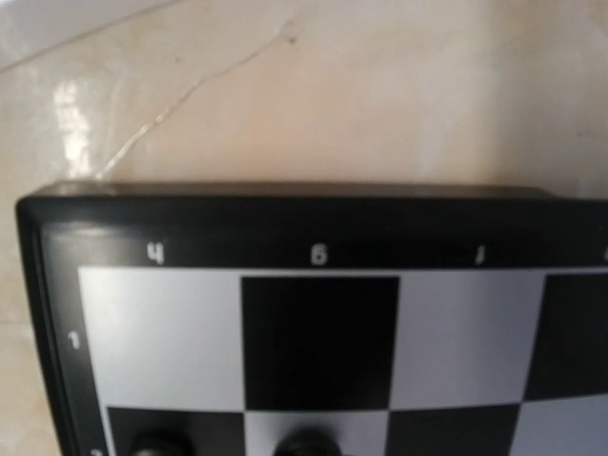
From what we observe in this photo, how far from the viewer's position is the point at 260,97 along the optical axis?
0.101 metres

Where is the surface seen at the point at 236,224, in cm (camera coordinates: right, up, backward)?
(-1.2, 0.1, -9.2)

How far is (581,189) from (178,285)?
96 mm

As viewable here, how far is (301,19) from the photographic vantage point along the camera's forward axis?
97 millimetres

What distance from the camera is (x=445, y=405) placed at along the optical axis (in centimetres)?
10.2

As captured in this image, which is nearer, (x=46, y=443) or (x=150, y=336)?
(x=150, y=336)

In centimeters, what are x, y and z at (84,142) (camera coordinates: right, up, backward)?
(-4.8, 1.9, -10.2)

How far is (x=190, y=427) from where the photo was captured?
102 mm

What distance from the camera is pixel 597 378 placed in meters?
0.102

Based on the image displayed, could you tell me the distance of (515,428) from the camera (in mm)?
105

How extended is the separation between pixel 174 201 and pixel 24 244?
3.4 cm

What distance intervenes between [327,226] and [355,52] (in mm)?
38

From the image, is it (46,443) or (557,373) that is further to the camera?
(46,443)

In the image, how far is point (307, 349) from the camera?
0.320 feet

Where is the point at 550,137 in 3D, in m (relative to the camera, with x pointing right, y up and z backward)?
(0.059, 0.021, -0.105)

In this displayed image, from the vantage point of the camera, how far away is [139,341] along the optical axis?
9.7 cm

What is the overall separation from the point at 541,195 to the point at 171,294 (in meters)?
0.081

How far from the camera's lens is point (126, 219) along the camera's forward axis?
0.091 m

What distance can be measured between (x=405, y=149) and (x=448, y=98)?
0.015 metres

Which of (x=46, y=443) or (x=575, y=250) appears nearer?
(x=575, y=250)

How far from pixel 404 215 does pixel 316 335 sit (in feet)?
0.098
